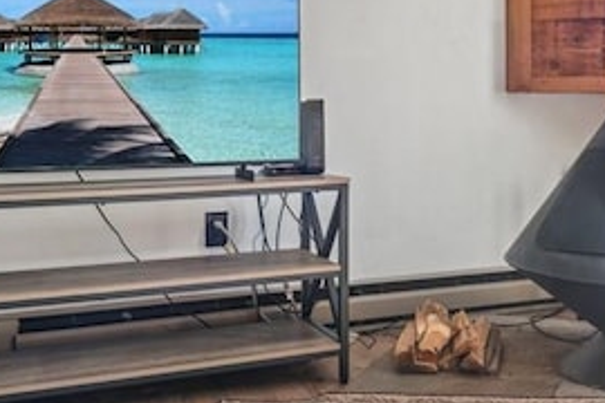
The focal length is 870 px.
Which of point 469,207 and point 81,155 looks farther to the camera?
point 469,207

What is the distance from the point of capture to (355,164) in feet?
10.9

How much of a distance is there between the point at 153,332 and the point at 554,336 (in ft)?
4.58

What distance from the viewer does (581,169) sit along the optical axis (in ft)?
8.55

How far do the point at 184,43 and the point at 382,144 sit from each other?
902mm

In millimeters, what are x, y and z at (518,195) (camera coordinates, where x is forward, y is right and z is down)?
(3593, 911, -20)

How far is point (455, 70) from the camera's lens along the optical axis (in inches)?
136

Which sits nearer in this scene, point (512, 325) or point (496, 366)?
point (496, 366)

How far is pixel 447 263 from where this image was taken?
351cm

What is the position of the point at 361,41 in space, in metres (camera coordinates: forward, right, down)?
(3.29, 0.23, -0.61)

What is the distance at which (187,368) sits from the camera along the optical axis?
8.66 ft

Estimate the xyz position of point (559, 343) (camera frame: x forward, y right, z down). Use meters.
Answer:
(3.05, 0.91, 0.51)

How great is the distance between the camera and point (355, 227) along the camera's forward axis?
132 inches

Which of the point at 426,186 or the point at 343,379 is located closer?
the point at 343,379

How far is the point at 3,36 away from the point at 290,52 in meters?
0.87

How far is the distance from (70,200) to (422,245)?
1.48 meters

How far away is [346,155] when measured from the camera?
331cm

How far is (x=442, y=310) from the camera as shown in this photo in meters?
2.91

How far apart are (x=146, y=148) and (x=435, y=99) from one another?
3.93 ft

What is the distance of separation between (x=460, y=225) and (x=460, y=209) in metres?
0.06

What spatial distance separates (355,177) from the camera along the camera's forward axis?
3335 mm
